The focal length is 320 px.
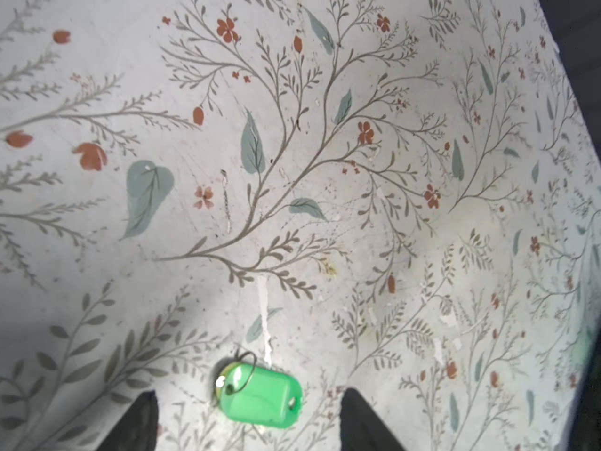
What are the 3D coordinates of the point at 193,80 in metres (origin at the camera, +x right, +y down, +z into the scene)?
(-0.053, -0.066, 0.148)

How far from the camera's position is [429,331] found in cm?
23.5

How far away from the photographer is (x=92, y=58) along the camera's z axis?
120mm

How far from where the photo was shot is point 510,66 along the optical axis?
382 mm

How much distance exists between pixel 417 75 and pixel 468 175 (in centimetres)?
9.0

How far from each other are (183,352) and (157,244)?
0.146 ft

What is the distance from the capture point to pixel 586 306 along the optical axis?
41.1 centimetres

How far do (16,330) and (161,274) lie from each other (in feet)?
0.173

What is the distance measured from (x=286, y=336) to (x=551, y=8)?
2.002 feet

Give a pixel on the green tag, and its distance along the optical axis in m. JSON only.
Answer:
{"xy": [260, 398], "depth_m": 0.143}

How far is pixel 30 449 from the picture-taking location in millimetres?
93

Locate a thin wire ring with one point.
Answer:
[254,368]

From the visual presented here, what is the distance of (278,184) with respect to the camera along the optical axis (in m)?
0.172

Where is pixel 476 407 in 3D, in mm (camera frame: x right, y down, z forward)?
(124, 124, 256)

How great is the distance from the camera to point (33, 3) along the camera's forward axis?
0.109 meters

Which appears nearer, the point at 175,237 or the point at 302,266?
the point at 175,237

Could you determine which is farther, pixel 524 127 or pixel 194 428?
pixel 524 127

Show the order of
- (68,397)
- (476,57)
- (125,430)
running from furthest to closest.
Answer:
(476,57) > (68,397) > (125,430)

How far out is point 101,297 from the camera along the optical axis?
0.368 ft
